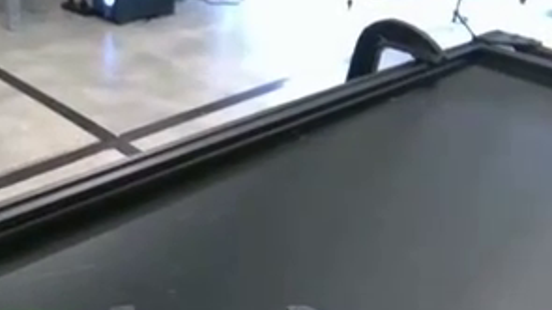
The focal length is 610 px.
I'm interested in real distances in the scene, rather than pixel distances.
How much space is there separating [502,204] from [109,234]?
11.17 inches

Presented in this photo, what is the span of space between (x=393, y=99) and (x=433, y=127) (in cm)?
6.4

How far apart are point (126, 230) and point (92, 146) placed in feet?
4.29

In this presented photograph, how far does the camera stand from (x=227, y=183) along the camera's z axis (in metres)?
0.44

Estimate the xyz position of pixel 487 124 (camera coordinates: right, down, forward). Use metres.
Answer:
(0.189, -0.026, 0.610)

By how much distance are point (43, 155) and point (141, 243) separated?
128.5 centimetres

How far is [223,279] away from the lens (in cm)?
34.1

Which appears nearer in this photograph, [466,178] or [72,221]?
[72,221]

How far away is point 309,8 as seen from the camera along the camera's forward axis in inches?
120.56

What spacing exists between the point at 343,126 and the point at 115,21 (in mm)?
2107

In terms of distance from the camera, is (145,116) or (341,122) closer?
(341,122)

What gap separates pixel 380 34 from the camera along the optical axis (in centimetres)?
67.6

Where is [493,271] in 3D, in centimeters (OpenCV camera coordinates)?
(12.9, 7.2, 39.3)

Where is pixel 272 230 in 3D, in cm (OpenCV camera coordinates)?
(-0.3, 4.9, 39.3)

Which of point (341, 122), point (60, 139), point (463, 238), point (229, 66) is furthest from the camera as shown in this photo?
point (229, 66)

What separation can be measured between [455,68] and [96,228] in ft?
1.59

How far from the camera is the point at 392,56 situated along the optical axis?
696 millimetres

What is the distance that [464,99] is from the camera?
2.159 feet

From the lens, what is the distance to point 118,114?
1768 mm

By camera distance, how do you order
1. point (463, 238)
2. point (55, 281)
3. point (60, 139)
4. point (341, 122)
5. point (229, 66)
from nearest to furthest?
point (55, 281), point (463, 238), point (341, 122), point (60, 139), point (229, 66)

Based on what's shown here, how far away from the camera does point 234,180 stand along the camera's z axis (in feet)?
1.46

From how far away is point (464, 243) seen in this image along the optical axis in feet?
1.37
